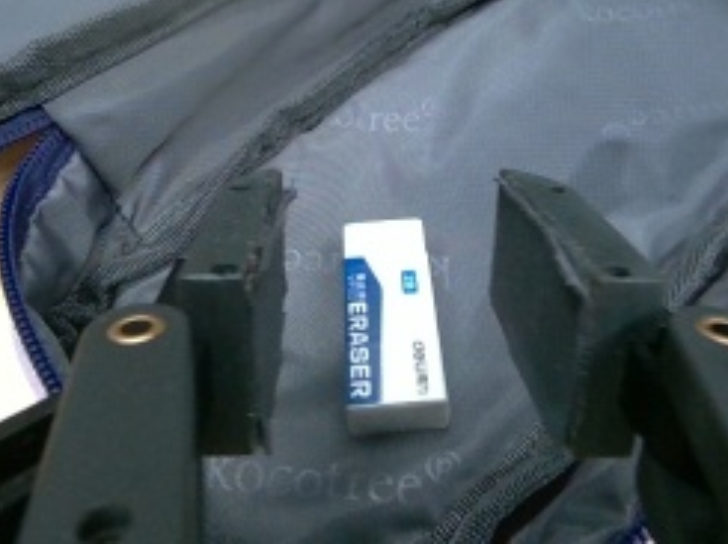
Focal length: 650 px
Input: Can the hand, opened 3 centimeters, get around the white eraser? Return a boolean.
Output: True
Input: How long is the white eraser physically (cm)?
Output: 4.2 centimeters
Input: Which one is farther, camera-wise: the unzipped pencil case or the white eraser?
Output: The unzipped pencil case
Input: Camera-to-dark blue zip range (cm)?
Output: 12.0 centimeters
